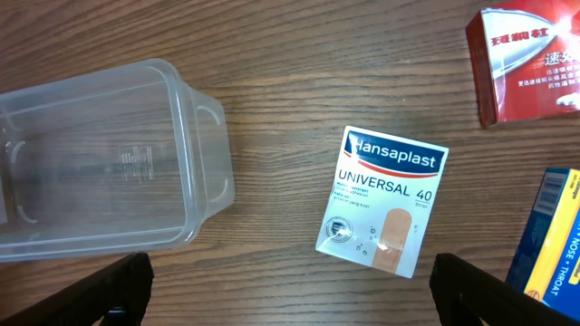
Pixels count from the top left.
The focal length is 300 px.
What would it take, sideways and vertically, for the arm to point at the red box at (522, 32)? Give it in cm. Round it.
17 right / 7 up
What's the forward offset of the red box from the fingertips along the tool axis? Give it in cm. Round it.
16
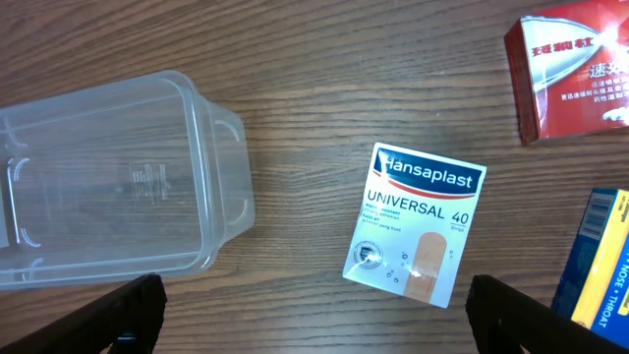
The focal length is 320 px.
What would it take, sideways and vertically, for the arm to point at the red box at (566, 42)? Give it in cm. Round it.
17 right / 6 up
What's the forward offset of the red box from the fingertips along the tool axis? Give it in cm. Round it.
16
